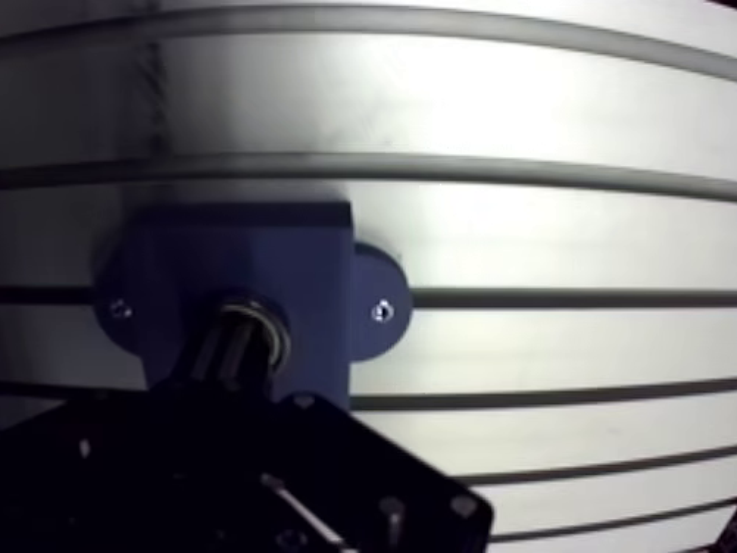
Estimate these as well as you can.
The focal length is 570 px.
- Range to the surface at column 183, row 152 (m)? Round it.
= 0.18
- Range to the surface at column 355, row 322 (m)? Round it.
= 0.20
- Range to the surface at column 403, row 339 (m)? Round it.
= 0.22
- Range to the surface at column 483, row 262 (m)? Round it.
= 0.21
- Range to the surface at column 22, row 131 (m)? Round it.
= 0.17
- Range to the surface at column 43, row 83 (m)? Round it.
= 0.16
